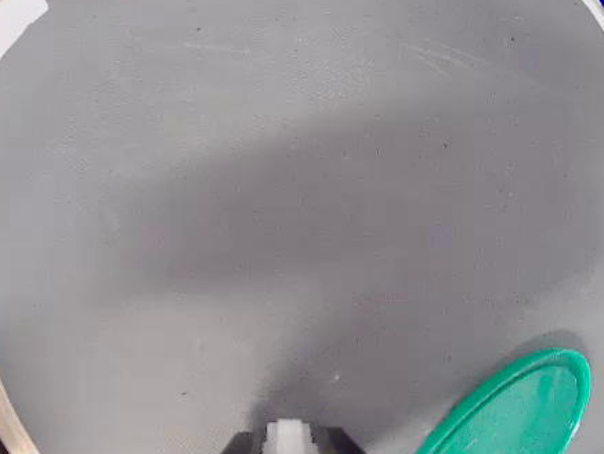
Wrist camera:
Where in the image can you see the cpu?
not found

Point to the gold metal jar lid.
gold metal jar lid not found

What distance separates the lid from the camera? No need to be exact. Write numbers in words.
eight centimetres

